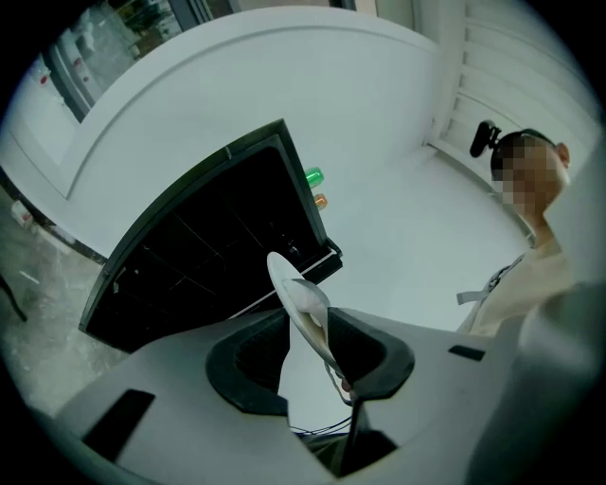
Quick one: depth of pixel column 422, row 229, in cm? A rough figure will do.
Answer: 79 cm
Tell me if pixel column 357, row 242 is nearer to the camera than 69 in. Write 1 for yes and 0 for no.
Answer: 1
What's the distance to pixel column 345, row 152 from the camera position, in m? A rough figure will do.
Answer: 0.66 m
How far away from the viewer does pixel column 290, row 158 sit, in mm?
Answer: 241 mm
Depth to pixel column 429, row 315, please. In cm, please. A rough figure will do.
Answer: 57 cm
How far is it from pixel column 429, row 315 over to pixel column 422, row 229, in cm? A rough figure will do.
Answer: 53 cm
